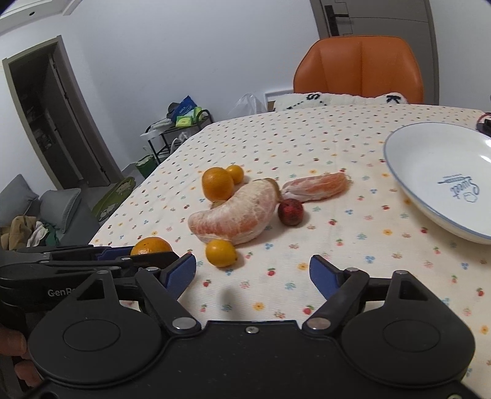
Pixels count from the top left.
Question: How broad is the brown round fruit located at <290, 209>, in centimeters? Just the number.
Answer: 2.4

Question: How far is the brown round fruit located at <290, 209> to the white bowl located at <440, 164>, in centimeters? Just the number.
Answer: 20.0

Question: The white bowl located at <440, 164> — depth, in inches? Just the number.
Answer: 8.0

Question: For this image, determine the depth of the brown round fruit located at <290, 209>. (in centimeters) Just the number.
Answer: 20.4

